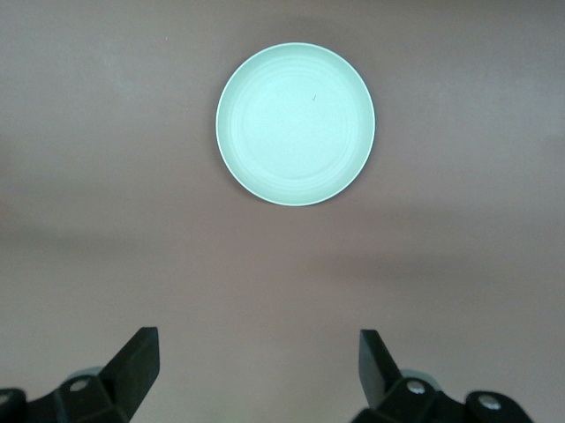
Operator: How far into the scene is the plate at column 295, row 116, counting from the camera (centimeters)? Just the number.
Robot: 50.1
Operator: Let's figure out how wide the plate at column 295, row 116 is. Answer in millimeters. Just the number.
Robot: 227
